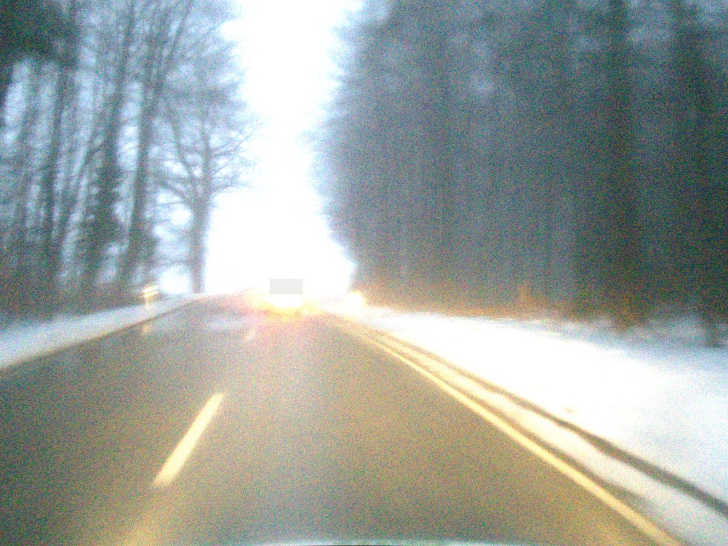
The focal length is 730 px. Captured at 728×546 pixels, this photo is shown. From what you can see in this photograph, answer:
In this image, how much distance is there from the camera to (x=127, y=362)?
12500mm

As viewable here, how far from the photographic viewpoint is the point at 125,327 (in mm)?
18673

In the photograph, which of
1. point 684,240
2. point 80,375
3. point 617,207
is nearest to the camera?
point 80,375

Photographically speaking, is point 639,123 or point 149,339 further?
point 149,339

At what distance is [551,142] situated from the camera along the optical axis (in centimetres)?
2174

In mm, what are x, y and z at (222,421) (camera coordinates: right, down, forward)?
(-1522, 1517, 7877)

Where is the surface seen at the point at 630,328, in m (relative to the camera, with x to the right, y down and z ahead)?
(6.10, 1.21, 16.93)

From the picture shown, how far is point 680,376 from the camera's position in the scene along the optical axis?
9262 millimetres

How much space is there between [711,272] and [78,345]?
12.3m

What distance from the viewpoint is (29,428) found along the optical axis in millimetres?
7211

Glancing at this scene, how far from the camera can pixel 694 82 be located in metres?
14.8

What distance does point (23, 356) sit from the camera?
40.9 ft

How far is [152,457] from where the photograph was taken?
6.24 m

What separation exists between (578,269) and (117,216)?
88.4 ft

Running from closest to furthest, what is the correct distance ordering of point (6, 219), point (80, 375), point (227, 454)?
point (227, 454), point (80, 375), point (6, 219)

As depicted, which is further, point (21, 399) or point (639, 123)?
point (639, 123)

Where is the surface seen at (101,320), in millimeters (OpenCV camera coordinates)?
(-7719, 1318, 21491)

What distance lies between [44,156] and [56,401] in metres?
20.3

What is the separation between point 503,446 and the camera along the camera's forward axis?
271 inches

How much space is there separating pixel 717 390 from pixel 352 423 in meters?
4.07

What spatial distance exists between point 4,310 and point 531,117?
59.0ft

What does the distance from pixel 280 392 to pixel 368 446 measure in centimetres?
305

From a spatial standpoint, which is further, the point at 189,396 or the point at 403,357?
the point at 403,357
